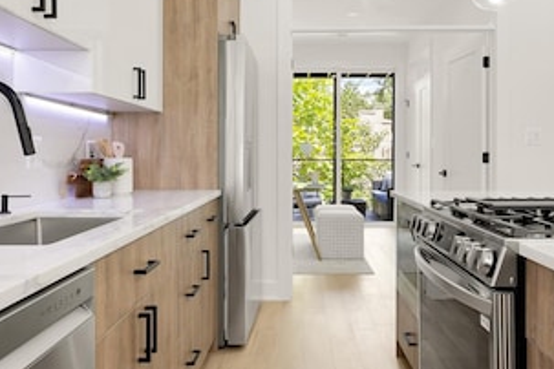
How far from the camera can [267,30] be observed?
4.11 meters

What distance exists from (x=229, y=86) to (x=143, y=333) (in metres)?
1.75

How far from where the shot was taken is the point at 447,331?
1.81 meters

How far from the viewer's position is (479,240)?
1.52 m

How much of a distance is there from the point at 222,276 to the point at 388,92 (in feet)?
18.7

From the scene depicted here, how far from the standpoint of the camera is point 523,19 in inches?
163

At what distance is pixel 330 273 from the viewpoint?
5.01m

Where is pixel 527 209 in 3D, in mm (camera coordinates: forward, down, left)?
(1744, 76, -801)

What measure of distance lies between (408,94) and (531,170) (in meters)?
3.76

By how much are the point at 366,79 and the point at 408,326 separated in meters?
5.88

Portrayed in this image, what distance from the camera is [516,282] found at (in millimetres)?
1347

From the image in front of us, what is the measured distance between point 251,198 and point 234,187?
52 centimetres

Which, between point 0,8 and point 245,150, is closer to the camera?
point 0,8

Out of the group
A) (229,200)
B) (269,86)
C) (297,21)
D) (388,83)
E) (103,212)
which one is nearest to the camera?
(103,212)

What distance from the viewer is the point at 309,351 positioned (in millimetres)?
3118

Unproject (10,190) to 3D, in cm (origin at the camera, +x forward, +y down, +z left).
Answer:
(206, 2, 98)

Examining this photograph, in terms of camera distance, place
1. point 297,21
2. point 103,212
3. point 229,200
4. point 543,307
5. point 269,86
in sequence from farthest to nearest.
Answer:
point 297,21 > point 269,86 > point 229,200 > point 103,212 > point 543,307

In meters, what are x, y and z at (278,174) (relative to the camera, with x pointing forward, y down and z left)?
(4.14, -0.08, -0.02)

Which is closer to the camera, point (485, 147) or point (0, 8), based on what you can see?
point (0, 8)

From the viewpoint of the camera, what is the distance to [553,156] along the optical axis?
4.17 metres

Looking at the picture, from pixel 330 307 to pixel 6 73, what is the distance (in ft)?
8.87

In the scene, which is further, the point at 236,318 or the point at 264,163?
the point at 264,163

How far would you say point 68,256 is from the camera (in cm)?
109
